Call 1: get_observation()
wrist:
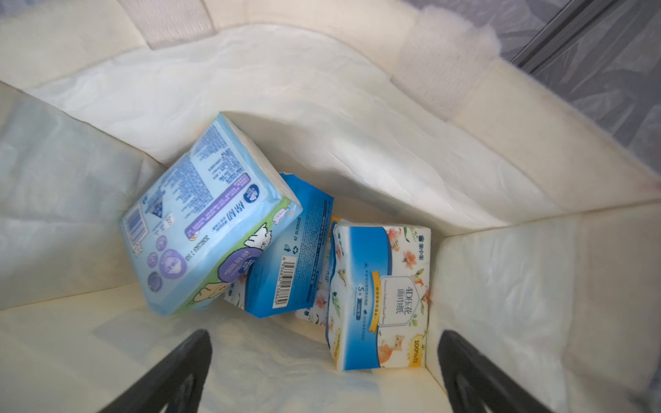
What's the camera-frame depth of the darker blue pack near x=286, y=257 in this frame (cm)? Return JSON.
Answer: {"answer_cm": 22.9}
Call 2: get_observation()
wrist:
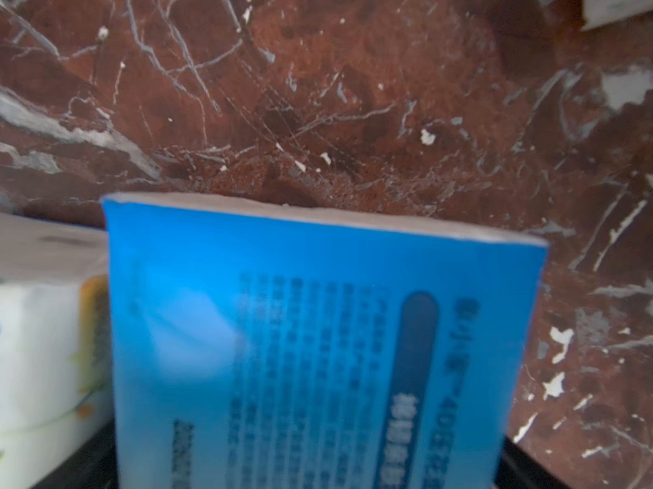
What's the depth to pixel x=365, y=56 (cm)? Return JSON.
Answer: {"answer_cm": 11.2}
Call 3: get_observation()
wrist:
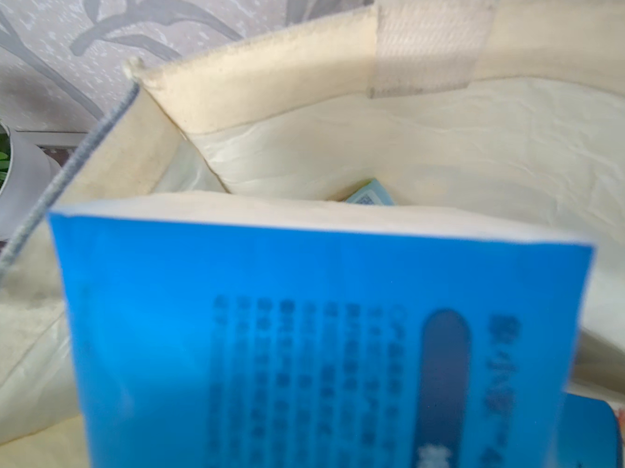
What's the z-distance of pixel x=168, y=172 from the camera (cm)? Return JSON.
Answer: {"answer_cm": 12.1}
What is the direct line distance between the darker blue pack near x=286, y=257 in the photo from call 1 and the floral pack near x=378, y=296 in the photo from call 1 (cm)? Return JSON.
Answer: {"answer_cm": 9.5}
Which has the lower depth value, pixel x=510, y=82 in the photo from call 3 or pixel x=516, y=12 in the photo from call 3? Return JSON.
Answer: {"answer": "pixel x=516, y=12 in the photo from call 3"}
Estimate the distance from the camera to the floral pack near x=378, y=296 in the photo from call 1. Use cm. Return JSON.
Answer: {"answer_cm": 21.8}
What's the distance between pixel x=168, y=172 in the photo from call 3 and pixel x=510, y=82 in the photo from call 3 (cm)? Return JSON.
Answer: {"answer_cm": 13.7}
